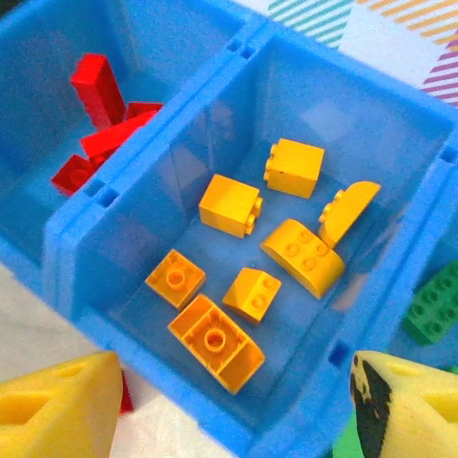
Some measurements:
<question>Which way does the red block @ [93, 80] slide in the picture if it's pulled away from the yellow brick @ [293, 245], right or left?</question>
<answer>left</answer>
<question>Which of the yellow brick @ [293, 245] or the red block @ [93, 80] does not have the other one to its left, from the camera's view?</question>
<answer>the red block</answer>
